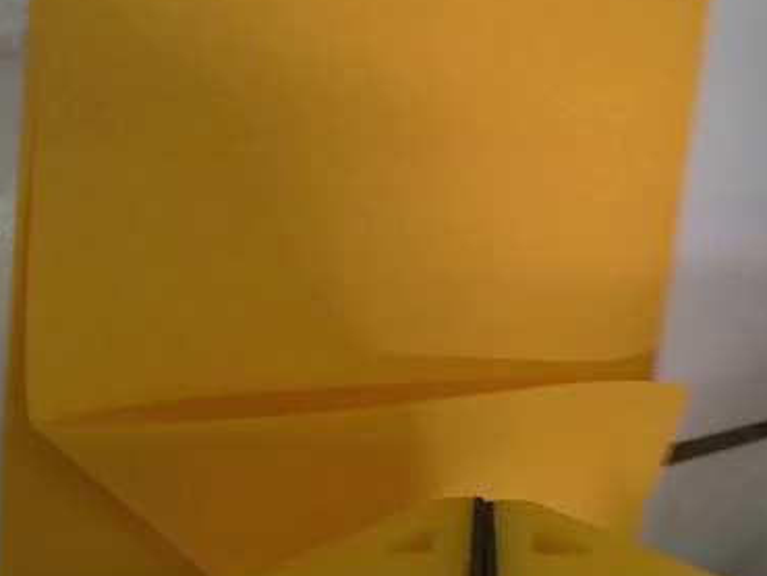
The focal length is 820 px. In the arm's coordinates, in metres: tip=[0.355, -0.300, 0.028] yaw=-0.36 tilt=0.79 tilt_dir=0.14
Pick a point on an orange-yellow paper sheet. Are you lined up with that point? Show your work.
Orange-yellow paper sheet: pixel (367, 5)
Spot straight below the gripper: (393, 488)
Error right in the image ≈ -0.004 m
Error up in the image ≈ 0.062 m
Image right, in the arm's axes = (cos(yaw), sin(yaw)) = (cos(-0.36), sin(-0.36)) = (0.936, -0.352)
Image up, in the arm's axes = (-sin(yaw), cos(yaw)) = (0.352, 0.936)
Move = error right · image right + error up · image up = -0.004 · (0.936, -0.352) + 0.062 · (0.352, 0.936) = (0.018, 0.059) m
Goal = tip + move = (0.355, -0.300) + (0.018, 0.059) = (0.373, -0.241) m
Distance to move = √(0.018² + 0.059²) = 0.062 m
Lined up (within 0.02 m)? 0.062 ≥ 0.02, so no
